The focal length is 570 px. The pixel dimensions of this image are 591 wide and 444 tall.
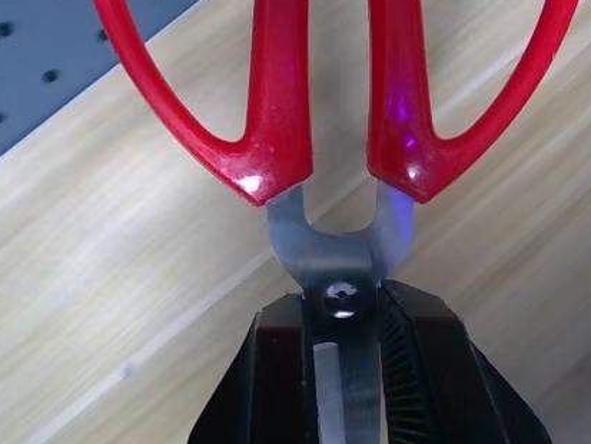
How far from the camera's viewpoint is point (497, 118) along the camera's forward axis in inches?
3.75

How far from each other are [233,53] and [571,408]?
0.508 feet

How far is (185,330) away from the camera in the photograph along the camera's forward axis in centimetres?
16.9

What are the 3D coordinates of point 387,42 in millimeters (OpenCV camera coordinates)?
(14, -27, 88)

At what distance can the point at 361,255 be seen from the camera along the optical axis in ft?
0.316

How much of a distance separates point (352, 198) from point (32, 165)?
117 millimetres

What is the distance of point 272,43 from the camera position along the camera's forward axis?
0.088 metres

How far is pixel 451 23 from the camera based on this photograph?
0.190 metres

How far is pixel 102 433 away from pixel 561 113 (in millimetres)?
167

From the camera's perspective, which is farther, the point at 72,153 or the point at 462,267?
the point at 72,153

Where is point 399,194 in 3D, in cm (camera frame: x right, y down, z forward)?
(1.7, -0.4, 9.4)

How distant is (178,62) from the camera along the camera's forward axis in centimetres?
20.7

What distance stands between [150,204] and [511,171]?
0.373ft

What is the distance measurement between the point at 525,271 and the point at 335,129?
0.072m

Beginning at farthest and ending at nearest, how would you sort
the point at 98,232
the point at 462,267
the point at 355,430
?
the point at 98,232 > the point at 462,267 > the point at 355,430

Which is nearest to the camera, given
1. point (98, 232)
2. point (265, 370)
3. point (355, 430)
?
point (265, 370)

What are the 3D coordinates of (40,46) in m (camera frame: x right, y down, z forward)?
(-0.094, -0.065, 0.210)

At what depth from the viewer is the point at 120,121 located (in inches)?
7.97

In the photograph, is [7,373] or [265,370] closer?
[265,370]

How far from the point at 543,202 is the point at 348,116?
0.212 feet

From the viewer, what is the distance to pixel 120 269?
0.594 feet

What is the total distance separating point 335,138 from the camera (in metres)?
0.182

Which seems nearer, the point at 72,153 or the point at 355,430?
the point at 355,430
